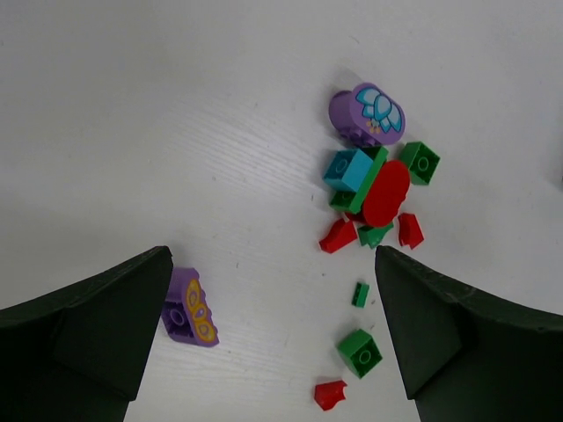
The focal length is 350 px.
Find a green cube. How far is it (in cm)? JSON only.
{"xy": [420, 160], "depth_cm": 33.6}
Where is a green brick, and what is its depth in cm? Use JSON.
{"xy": [345, 201], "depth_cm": 30.1}
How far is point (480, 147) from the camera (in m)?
0.392
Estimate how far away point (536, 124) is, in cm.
42.9
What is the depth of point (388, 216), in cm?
30.8
